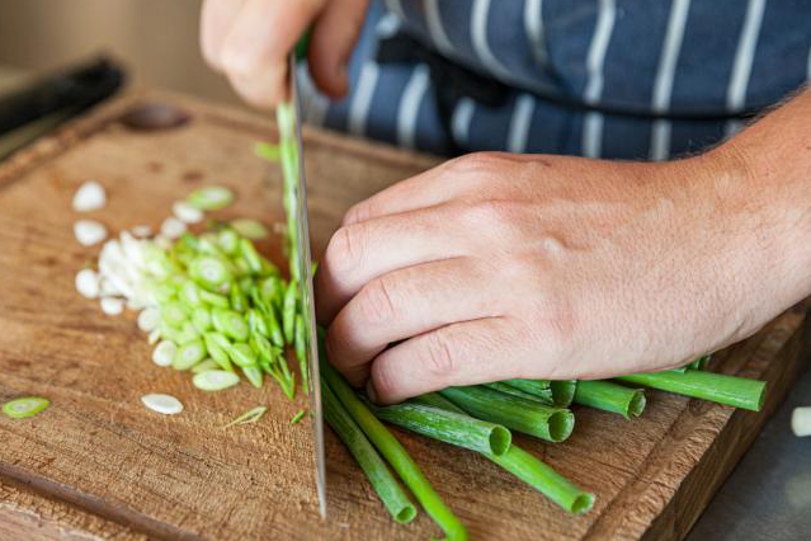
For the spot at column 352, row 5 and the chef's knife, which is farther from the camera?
spot at column 352, row 5
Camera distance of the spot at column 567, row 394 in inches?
21.6
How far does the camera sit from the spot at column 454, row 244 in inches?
21.0
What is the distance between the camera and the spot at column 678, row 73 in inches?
26.4
